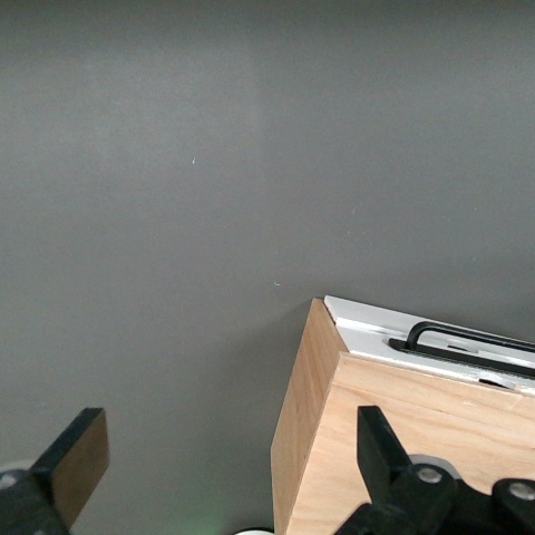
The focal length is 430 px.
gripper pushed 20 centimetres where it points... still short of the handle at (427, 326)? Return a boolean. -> True
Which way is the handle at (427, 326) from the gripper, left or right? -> Right.
